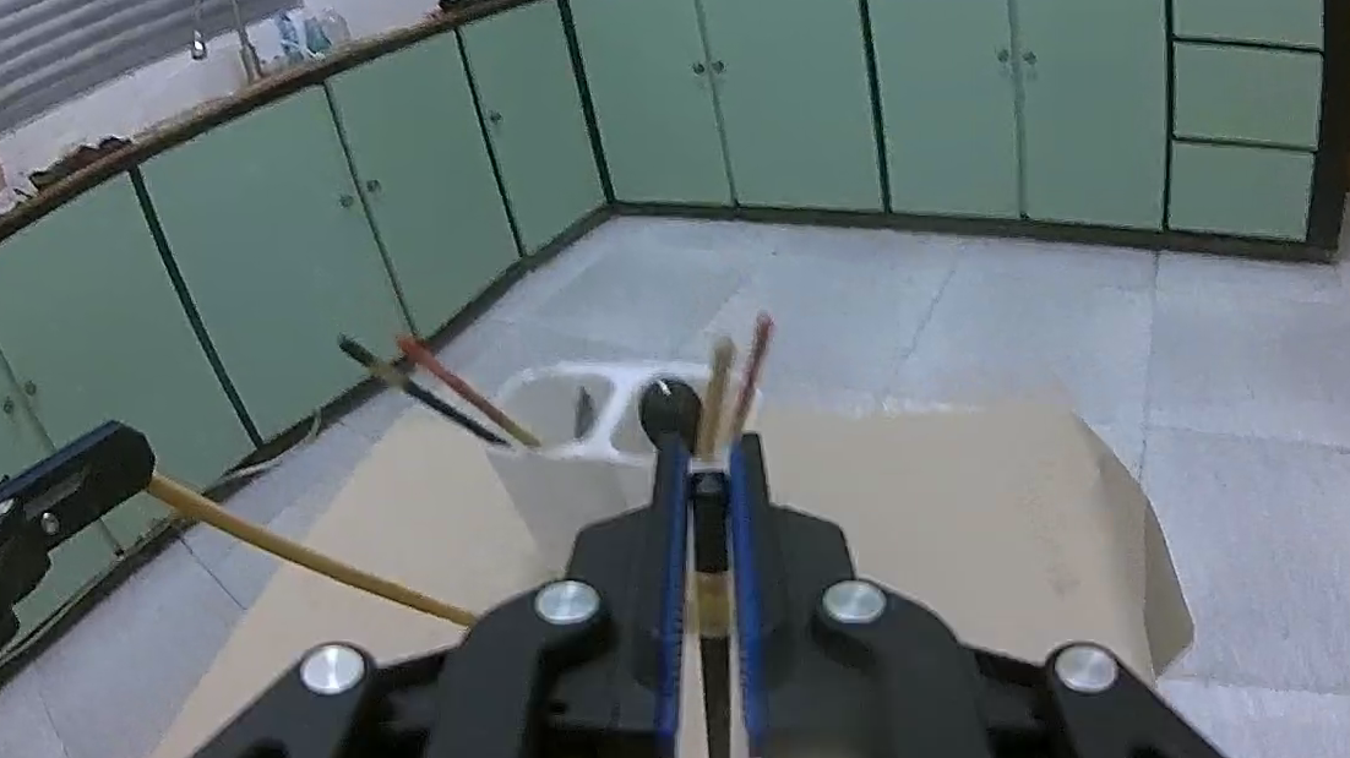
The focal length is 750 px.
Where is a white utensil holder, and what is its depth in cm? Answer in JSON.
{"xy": [589, 476], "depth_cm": 37.3}
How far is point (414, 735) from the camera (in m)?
0.062
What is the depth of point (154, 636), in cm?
101.1
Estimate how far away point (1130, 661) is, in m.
0.301
